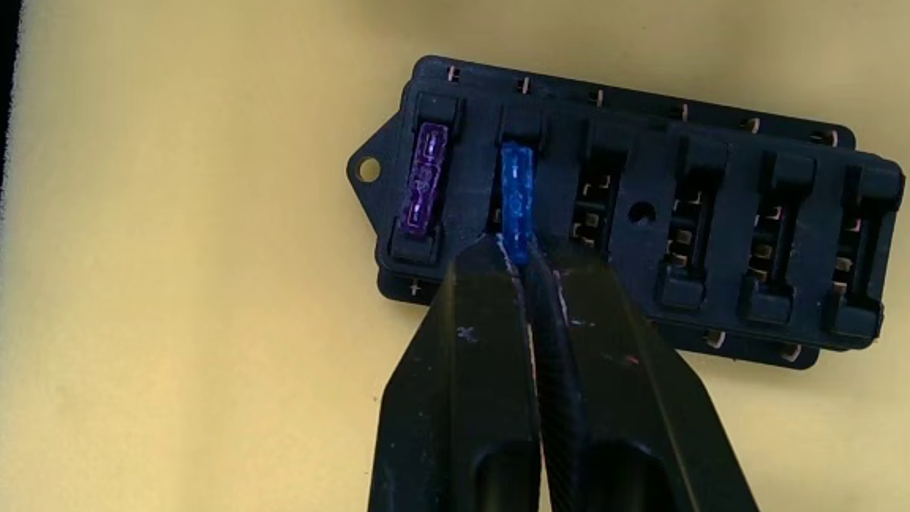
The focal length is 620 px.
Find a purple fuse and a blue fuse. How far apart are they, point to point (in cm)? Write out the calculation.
Purple fuse: at (425, 182), depth ≈ 10.6 cm
Blue fuse: at (517, 203), depth ≈ 10.5 cm
Offset across the image ≈ 1.6 cm
Depth offset = 10.6 − 10.5 = 0.1 cm
Straight-line distance = √(offset across the image² + depth offset²) = √(1.6² + 0.1²) = 1.6 cm
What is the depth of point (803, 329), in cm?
10.7
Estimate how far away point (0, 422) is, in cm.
13.3
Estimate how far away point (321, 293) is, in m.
0.13
